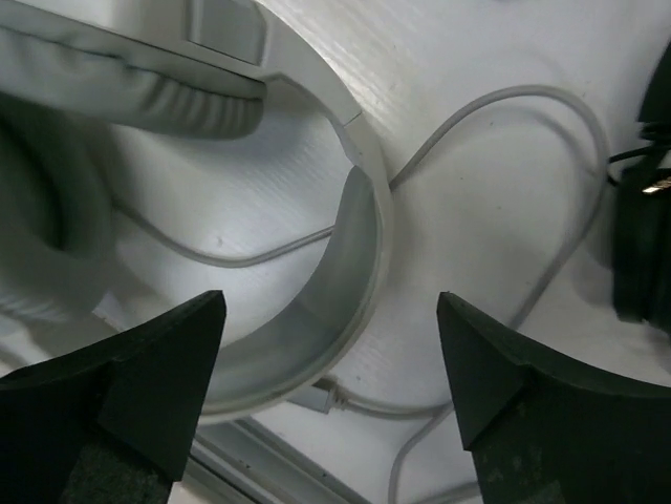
> Is it accurate to tell a viewer of this photo that the black headphones sits on the right side of the ear cup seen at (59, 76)?
A: yes
B: no
A: yes
> To place a cup beside the ear cup on the side away from the black headphones, should it go right or left of the ear cup in the image?
A: right
B: left
B: left
